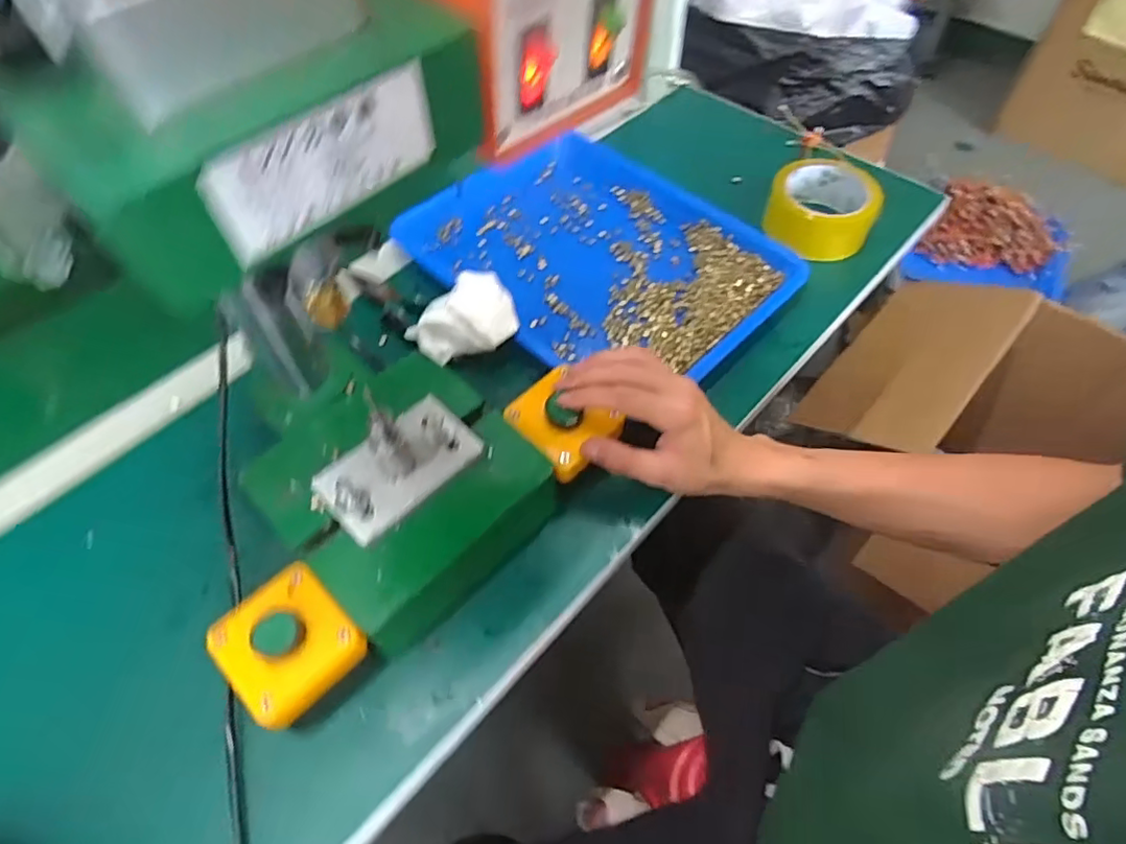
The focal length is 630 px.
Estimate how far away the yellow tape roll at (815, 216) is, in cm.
61.9
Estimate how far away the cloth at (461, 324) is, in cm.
54.1
